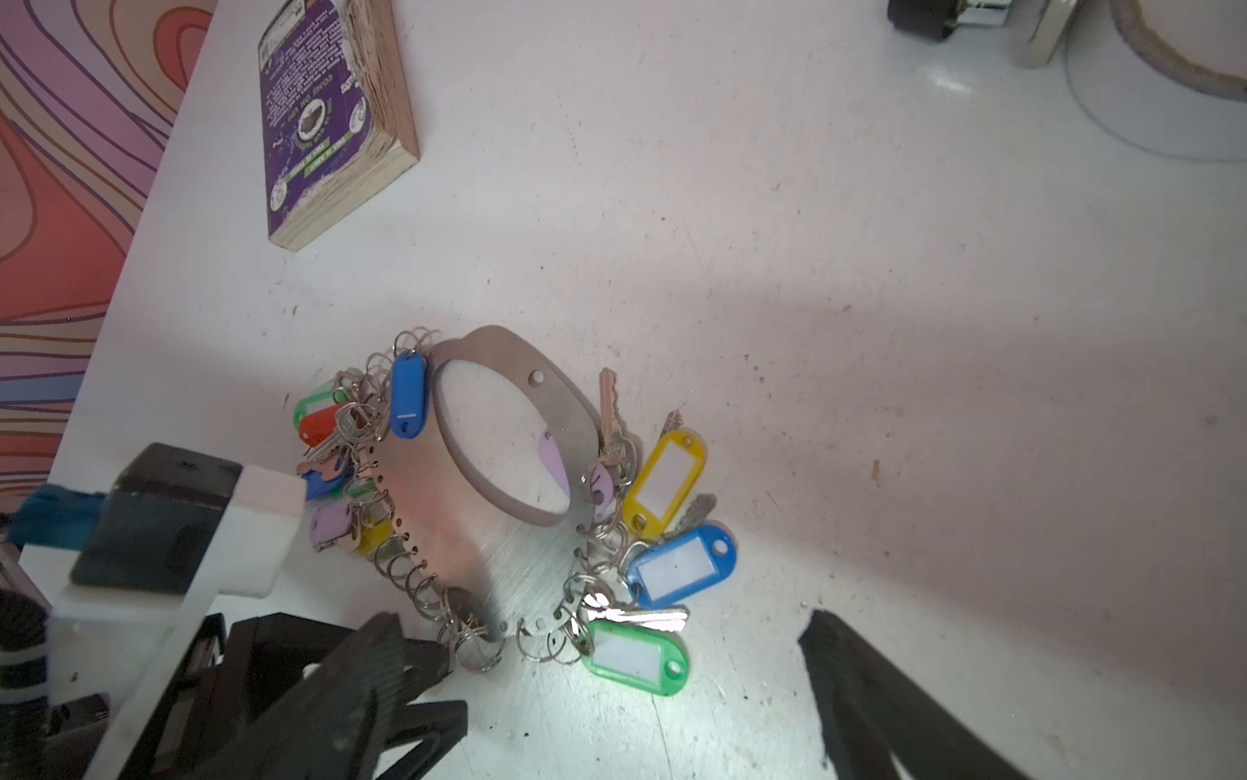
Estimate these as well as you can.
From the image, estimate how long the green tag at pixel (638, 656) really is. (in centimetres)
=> I make the green tag at pixel (638, 656) about 4 cm.
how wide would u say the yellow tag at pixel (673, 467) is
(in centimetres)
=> Probably around 2 cm.
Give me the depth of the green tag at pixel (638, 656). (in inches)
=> About 7 in.
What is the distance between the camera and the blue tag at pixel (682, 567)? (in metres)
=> I'd estimate 0.19 m.
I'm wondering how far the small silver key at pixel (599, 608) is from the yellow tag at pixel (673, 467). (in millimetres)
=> They're about 68 mm apart.
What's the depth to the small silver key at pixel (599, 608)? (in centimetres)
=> It's about 20 cm away.
